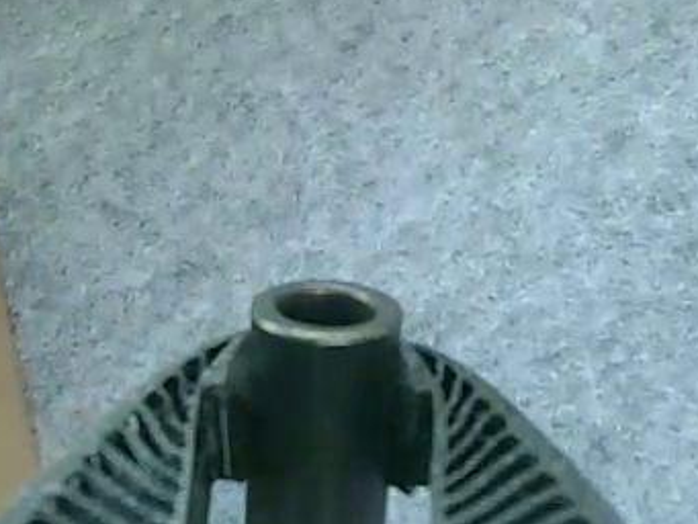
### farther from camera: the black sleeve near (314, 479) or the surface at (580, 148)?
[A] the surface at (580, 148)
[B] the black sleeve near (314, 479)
A

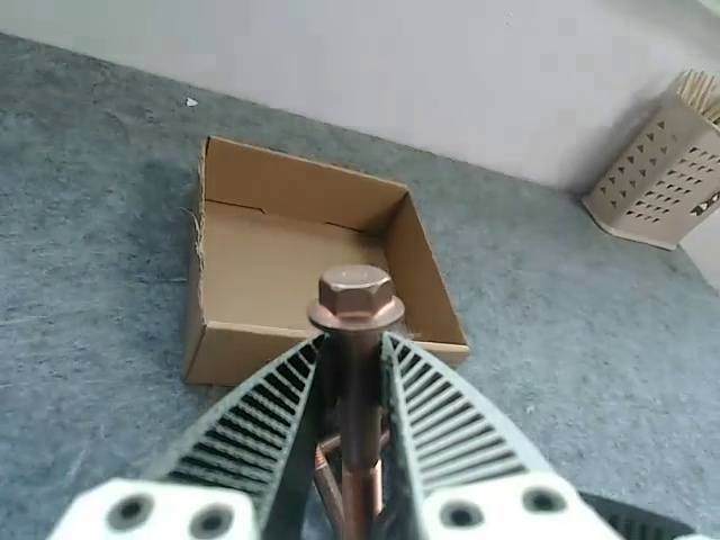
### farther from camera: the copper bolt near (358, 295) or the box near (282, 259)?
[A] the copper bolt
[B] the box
B

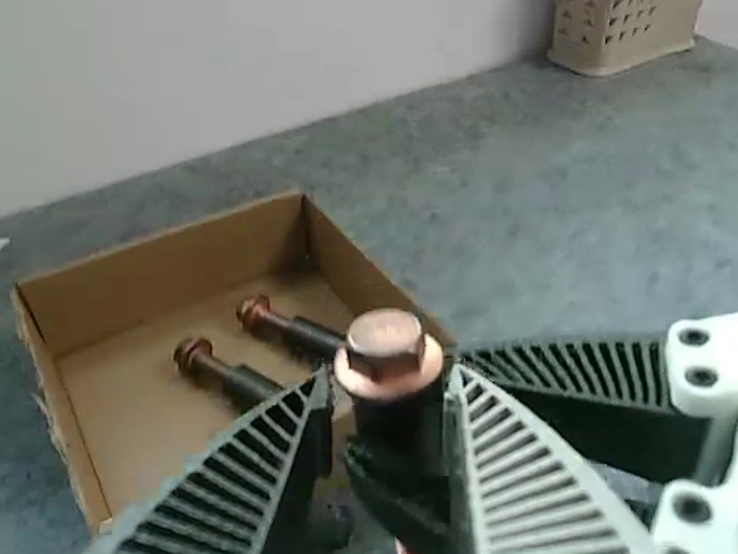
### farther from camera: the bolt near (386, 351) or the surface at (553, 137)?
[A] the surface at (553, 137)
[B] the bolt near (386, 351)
A

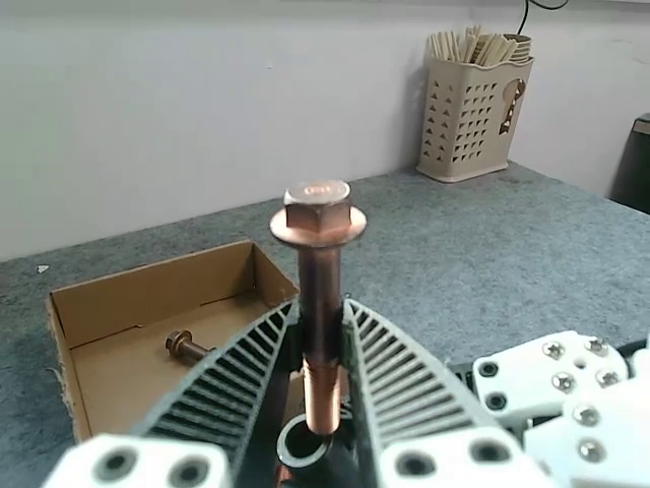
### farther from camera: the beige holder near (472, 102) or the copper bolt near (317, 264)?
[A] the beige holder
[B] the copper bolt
A

